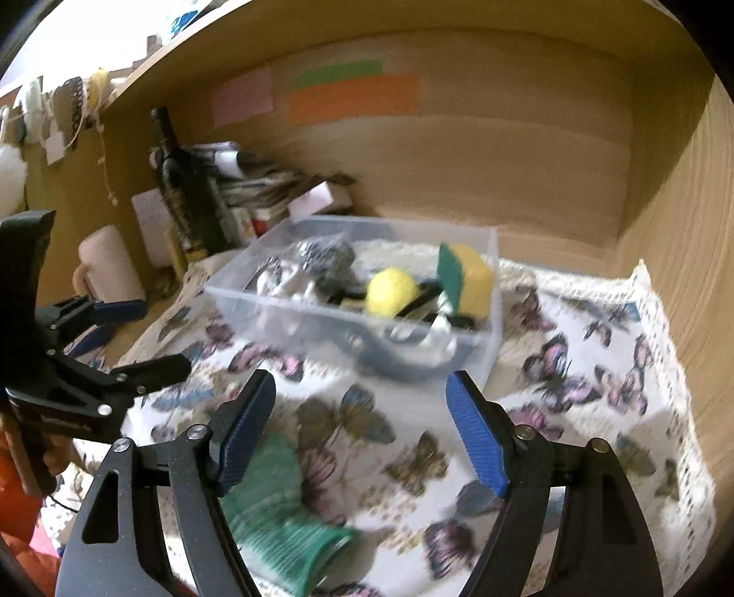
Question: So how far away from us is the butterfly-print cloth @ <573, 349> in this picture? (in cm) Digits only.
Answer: 20.9

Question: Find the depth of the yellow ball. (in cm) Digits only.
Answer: 24.6

